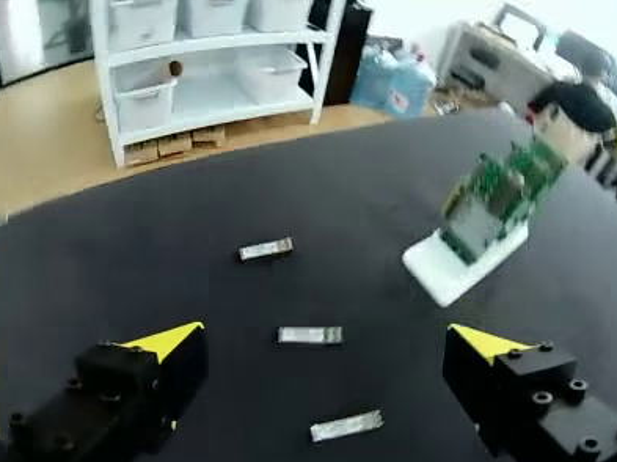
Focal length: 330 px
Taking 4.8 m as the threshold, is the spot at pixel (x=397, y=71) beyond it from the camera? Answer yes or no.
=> no
